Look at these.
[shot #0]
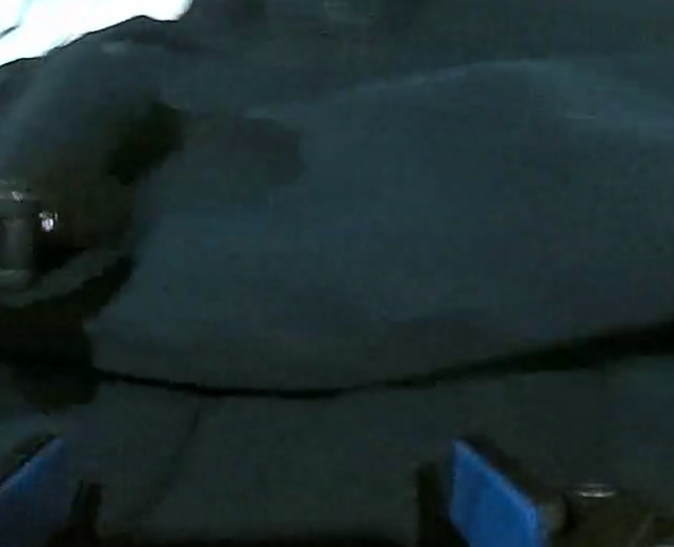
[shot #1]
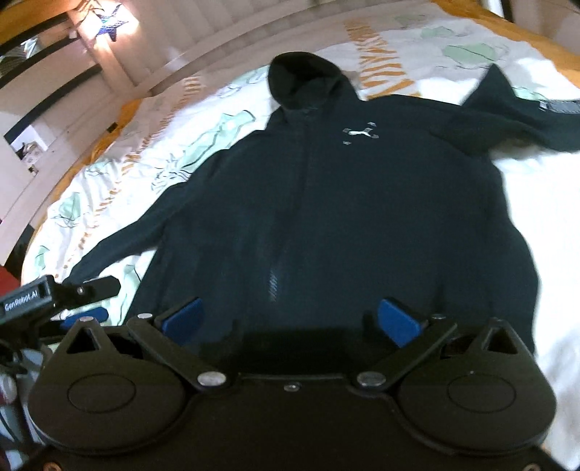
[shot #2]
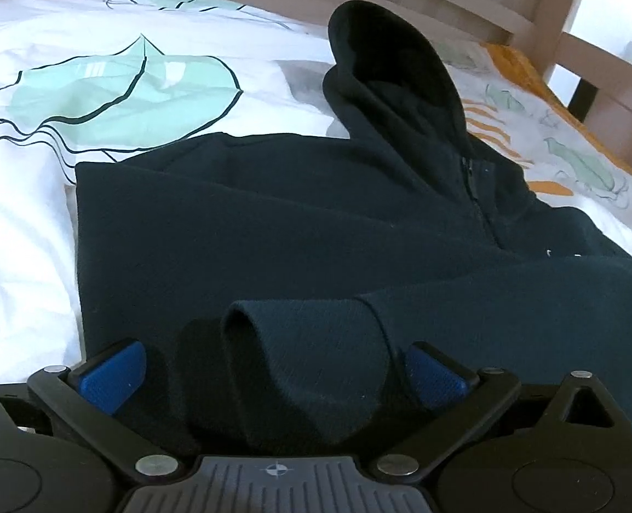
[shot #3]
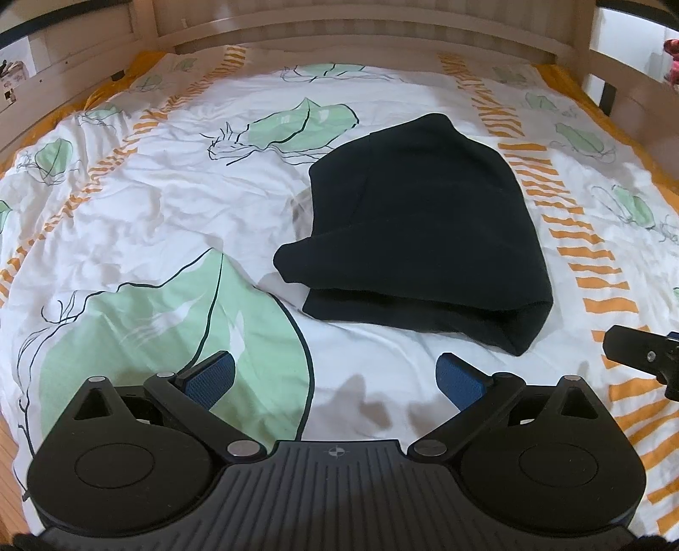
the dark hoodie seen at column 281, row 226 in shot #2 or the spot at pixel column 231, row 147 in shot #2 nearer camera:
The dark hoodie seen at column 281, row 226 in shot #2
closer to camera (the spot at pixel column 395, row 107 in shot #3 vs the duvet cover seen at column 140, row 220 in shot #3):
The duvet cover seen at column 140, row 220 in shot #3
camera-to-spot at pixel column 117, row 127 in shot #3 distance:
0.591 meters
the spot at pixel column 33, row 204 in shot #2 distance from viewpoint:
0.149 meters
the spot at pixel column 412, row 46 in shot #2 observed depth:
0.383 meters
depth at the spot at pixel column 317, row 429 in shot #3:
0.195 meters
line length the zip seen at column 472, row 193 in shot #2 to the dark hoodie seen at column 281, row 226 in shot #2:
0.166 meters
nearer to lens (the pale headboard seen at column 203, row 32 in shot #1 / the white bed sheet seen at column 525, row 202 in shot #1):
The white bed sheet
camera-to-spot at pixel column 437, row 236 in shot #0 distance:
0.205 meters
